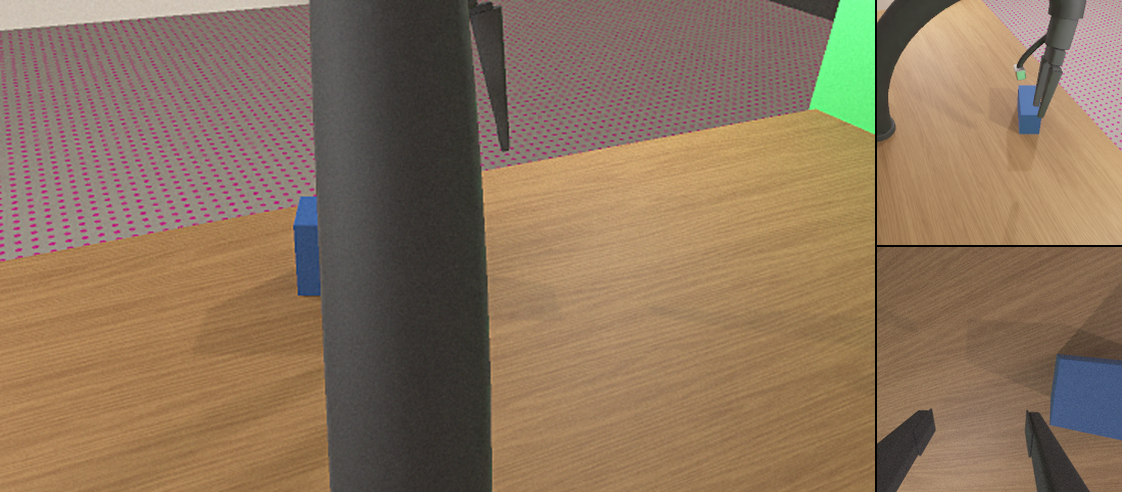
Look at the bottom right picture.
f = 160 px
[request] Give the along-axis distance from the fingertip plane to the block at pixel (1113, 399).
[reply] approximately 2.7 cm
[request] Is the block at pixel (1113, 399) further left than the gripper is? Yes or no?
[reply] no
